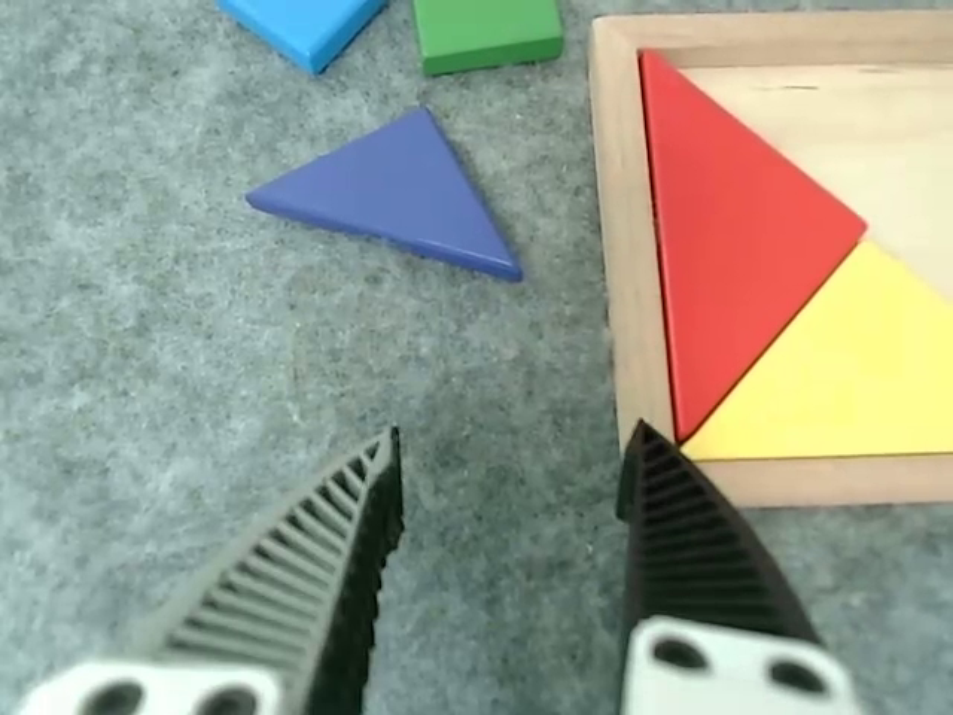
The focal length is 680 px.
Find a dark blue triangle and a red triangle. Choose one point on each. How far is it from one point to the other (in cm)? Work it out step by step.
Dark blue triangle: at (395, 195), depth ≈ 12.8 cm
Red triangle: at (730, 224), depth ≈ 13.3 cm
Difference in the image plane ≈ 6.5 cm
Depth difference = 13.3 − 12.8 = 0.5 cm
Straight-line distance = √(difference in the image plane² + depth difference²) = √(6.5² + 0.5²) = 6.5 cm
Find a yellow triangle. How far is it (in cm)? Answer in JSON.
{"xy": [849, 374], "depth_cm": 12.8}
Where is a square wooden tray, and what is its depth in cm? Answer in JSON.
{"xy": [614, 224], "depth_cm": 13.2}
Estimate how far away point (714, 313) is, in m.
0.130
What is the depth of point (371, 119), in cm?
13.8
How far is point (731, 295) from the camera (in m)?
0.130
